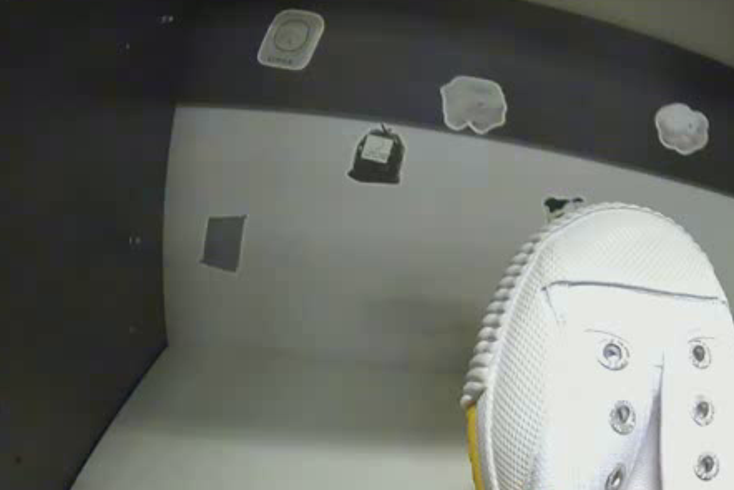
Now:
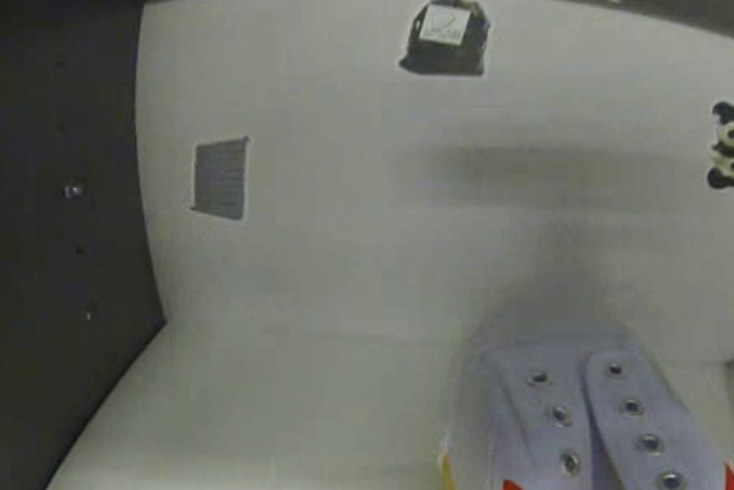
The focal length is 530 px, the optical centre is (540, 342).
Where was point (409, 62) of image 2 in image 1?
[354, 173]
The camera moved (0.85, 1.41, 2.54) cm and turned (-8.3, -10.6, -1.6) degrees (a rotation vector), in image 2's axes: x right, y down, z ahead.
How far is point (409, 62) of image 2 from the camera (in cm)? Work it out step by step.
Match in image 1: (354, 173)
Lens distortion: too large to triangulate
Depth by eye ≈ 18.5 cm
